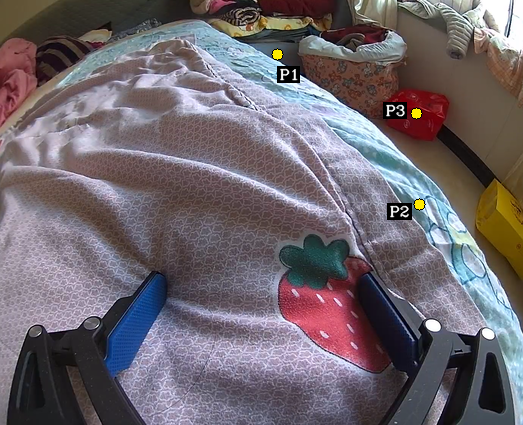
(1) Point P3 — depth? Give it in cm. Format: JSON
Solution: {"answer_cm": 82.9}
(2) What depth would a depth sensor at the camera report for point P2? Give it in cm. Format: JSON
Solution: {"answer_cm": 11.1}
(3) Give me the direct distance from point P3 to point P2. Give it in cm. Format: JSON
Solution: {"answer_cm": 105.2}
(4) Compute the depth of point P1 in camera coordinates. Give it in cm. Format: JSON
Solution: {"answer_cm": 109.4}
